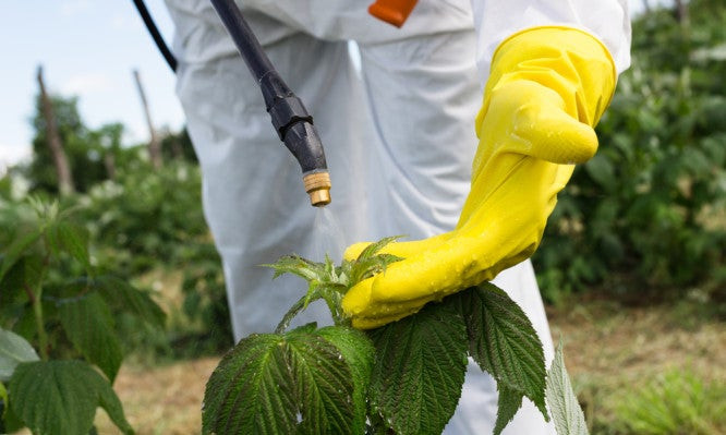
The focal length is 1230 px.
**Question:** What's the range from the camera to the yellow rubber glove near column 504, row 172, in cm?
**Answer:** About 93.4 centimeters.

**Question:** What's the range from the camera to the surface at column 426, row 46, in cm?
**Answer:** About 120.2 centimeters.

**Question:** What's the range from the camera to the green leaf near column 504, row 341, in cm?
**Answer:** About 85.3 centimeters.

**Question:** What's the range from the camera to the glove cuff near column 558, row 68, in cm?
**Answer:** About 95.4 centimeters.

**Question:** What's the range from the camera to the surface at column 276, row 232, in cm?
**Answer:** About 139.2 centimeters.

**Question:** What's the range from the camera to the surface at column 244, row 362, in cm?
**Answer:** About 79.9 centimeters.

